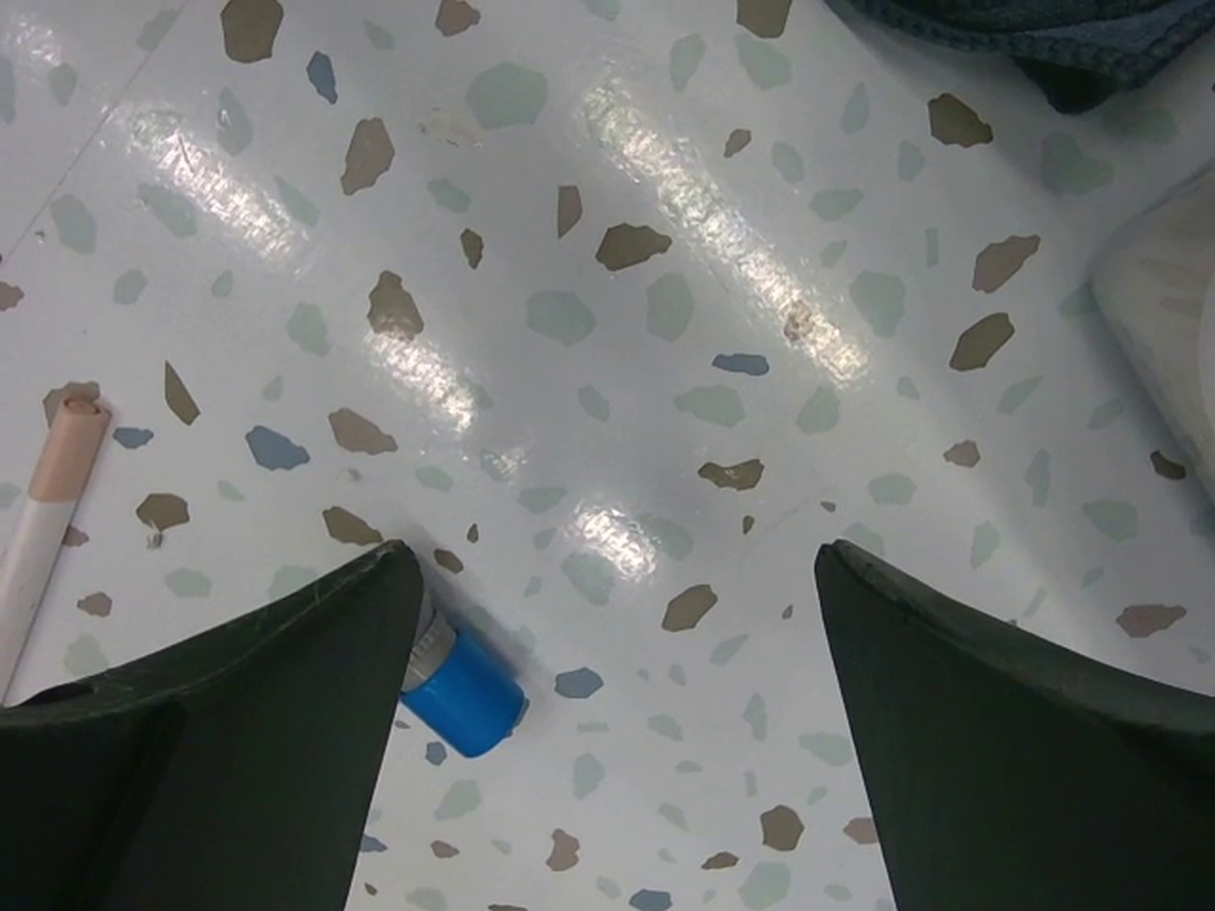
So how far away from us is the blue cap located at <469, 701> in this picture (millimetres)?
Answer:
Approximately 224 millimetres.
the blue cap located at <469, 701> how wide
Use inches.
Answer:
About 1.2 inches.
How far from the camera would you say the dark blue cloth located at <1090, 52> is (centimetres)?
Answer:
Roughly 15.4 centimetres from the viewpoint.
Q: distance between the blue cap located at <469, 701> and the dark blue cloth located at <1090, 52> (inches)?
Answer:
Roughly 8.8 inches.
